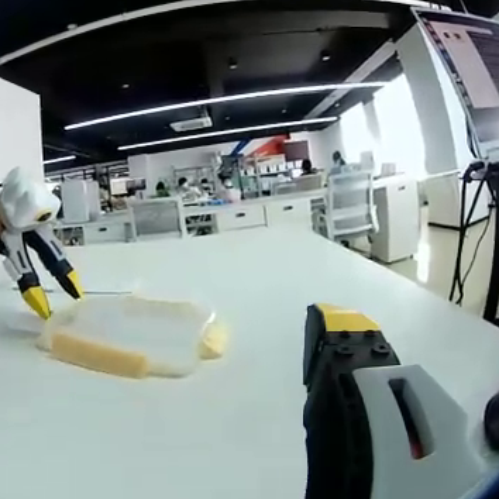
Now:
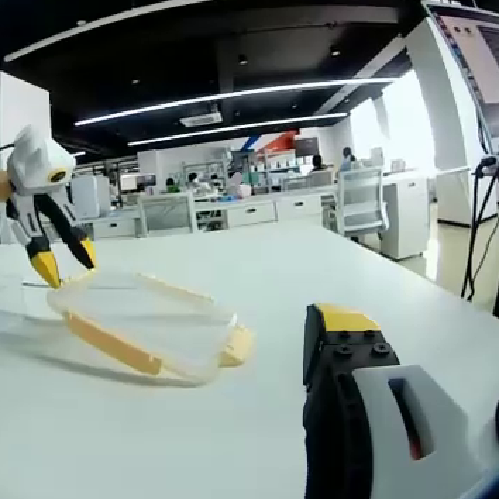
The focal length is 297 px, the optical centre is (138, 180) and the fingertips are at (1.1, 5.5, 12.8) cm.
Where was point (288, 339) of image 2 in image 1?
[285, 341]
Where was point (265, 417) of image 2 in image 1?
[257, 420]
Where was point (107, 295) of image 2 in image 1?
[98, 300]
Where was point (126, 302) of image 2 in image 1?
[116, 307]
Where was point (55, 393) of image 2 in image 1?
[48, 396]
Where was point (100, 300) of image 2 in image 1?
[91, 306]
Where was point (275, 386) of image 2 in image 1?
[265, 390]
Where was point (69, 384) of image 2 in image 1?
[62, 386]
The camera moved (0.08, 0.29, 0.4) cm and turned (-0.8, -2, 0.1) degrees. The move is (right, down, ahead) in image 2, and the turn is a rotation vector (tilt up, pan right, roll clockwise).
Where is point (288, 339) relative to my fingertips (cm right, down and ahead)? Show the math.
Same point in image 1: (285, 341)
Lens distortion: too large to triangulate
Depth by eye: about 24.8 cm
Right of the camera: about 15.5 cm
Down from the camera: about 16.6 cm
From the fingertips = (right, down, depth) - fingertips = (15.5, 16.6, 24.8) - (1.1, 5.5, 12.8) = (14.4, 11.1, 12.0) cm
Would the fingertips close on that exact spot? no
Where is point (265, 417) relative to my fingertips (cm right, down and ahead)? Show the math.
Same point in image 1: (257, 420)
Lens distortion: too large to triangulate
Depth by eye: about 14.5 cm
Right of the camera: about 9.0 cm
Down from the camera: about 16.9 cm
From the fingertips = (right, down, depth) - fingertips = (9.0, 16.9, 14.5) - (1.1, 5.5, 12.8) = (7.9, 11.4, 1.7) cm
Would the fingertips close on that exact spot? no
